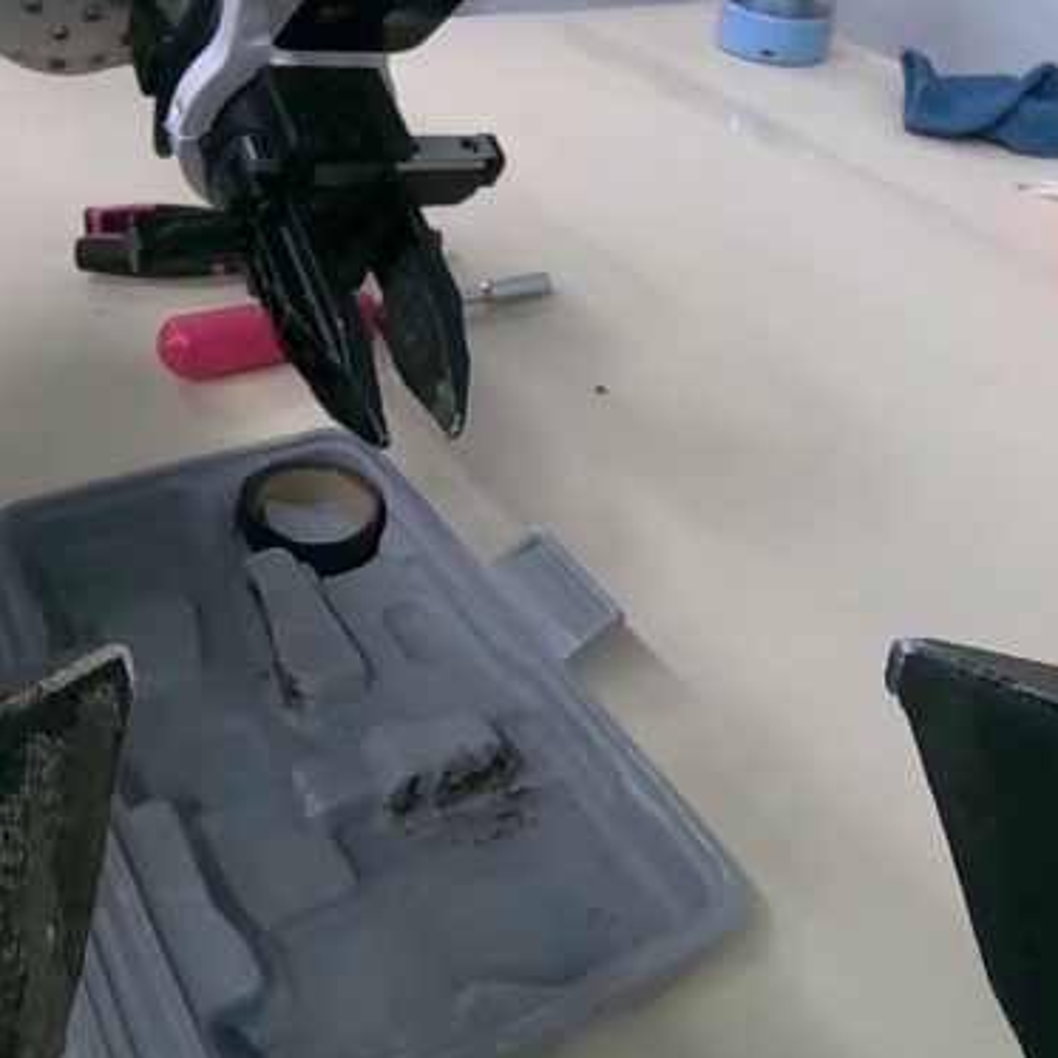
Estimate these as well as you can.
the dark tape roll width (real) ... 4.4 centimetres.
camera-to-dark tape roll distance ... 33.7 centimetres.
